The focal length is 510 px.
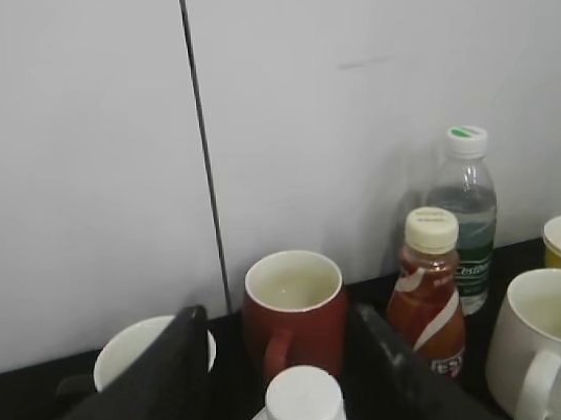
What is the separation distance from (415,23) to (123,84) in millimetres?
234

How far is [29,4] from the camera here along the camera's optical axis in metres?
0.336

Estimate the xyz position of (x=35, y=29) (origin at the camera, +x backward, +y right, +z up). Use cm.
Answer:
(-34.6, -16.7, 12.3)

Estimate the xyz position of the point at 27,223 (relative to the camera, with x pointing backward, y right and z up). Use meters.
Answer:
(-0.404, -0.201, -0.011)

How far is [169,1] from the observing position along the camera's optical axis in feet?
1.171

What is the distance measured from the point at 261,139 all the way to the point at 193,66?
0.269 feet

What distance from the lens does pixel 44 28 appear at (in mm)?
347

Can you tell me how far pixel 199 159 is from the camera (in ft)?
1.379

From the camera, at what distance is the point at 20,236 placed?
1.333ft

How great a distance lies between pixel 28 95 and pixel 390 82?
28.7 centimetres

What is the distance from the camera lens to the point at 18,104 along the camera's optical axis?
0.367m

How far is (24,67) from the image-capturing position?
1.170 feet

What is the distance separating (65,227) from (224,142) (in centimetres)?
14.8

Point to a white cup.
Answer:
[131, 353]

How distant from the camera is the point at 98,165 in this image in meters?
0.404
